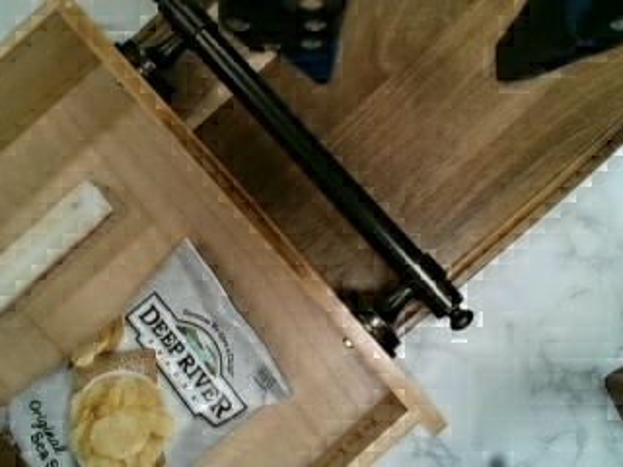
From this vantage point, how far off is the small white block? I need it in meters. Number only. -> 0.413
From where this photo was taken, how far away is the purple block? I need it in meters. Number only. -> Not in the image
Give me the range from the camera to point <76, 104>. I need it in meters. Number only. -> 0.452
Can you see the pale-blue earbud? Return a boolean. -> False
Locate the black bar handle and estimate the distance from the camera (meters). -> <314, 166>, 0.380 m
